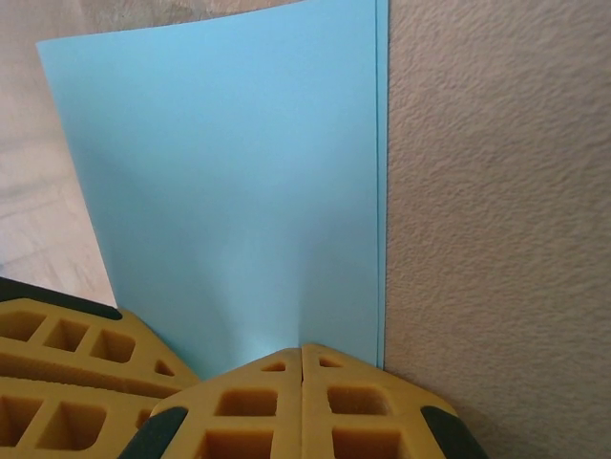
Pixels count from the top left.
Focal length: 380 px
**Question:** Please give the horizontal and the vertical move that line up the jaws with the blue paper seen at <225, 138>. (Unit: centimeters)
**Answer:** Left by 1.7 cm and up by 5.4 cm.

**Question:** How far in the gripper's pointing direction does the blue paper seen at <225, 138> lie beyond the fingertips (centimeters)?
**Answer:** 0.9 cm.

